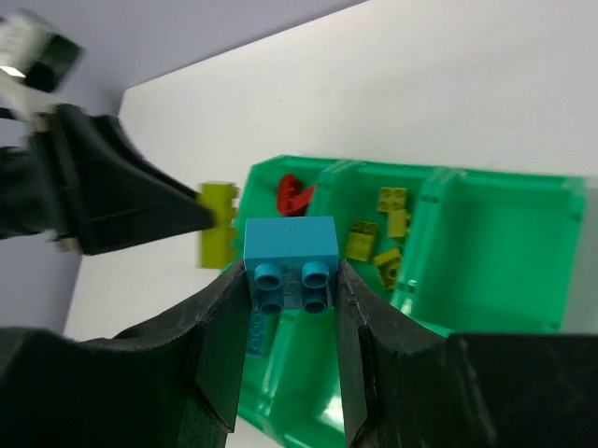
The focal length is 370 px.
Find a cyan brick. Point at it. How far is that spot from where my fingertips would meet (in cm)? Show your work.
Where the fingertips would meet: pixel (292, 267), depth ≈ 14.9 cm
Cyan brick: pixel (291, 241), depth ≈ 13.0 cm
Ahead = object depth − fingertip depth = 13.0 − 14.9 = -1.9 cm
Right of the fingertips ≈ 0.0 cm
Down from the fingertips ≈ -1.2 cm
Straight-line distance = √(ahead² + right² + down²) = √((-1.9)² + 0.0² + (-1.2)²) = 2.2 cm
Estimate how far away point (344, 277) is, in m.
0.119
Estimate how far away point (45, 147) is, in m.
0.228
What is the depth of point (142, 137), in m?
0.793
